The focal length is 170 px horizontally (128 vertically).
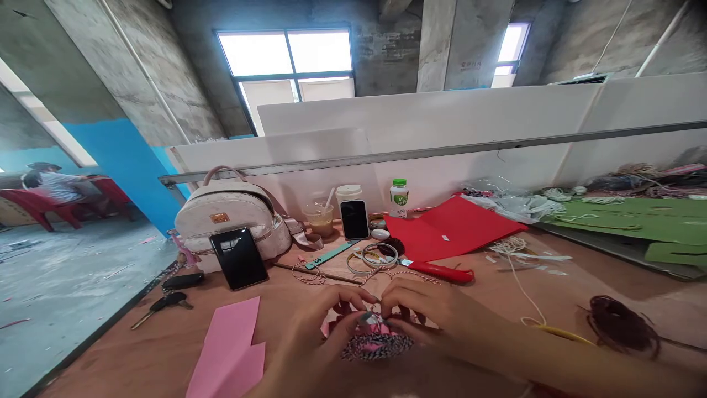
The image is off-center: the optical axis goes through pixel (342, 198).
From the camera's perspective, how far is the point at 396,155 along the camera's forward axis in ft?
1.74

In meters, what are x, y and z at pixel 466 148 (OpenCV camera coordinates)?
(0.425, -0.228, 0.599)

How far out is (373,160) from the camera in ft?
1.71

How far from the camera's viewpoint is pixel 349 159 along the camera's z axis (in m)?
0.53

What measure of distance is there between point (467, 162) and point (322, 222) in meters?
0.66

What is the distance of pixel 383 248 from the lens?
1.513ft

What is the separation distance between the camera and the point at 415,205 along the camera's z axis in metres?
0.70

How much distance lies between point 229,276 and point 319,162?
436 millimetres

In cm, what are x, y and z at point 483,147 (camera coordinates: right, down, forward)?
(49.5, -23.3, 60.9)

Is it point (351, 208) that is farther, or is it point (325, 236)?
point (351, 208)

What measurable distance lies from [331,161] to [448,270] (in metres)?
0.46

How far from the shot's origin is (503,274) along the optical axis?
1.209ft

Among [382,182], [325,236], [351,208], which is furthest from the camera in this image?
[351,208]

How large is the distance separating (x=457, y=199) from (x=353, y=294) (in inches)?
23.68

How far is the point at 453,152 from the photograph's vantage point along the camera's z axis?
0.60 m

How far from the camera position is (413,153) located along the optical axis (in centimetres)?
54.4

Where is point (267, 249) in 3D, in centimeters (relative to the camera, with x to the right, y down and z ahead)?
(-18.2, 16.6, 42.4)

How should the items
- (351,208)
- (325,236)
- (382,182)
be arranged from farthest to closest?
(351,208), (382,182), (325,236)

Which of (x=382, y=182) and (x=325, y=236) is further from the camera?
(x=382, y=182)

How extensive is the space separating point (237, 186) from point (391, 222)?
0.49 metres

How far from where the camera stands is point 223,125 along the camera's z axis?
3.14m

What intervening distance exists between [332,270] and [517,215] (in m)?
0.56

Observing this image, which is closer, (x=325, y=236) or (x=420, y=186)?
(x=325, y=236)
